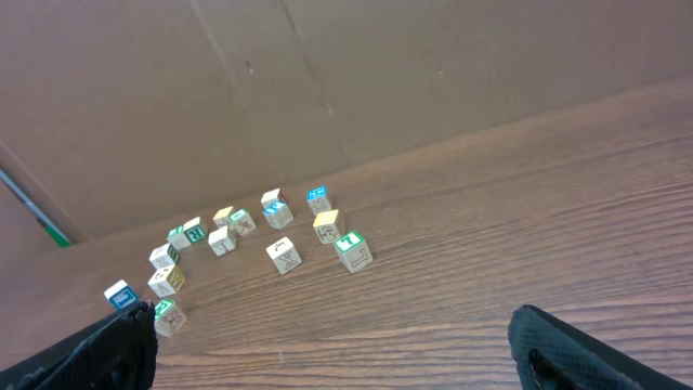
[request] Ignoring left-right and up-down, how far ahead of the fingers along the gripper's axis is the pale football-picture cube seen at (283, 252)?
[reply] ~29.0 cm
[request] Which way should I jog the tool to line it up with the pale football-picture cube seen at (283, 252), left or right?
[reply] left
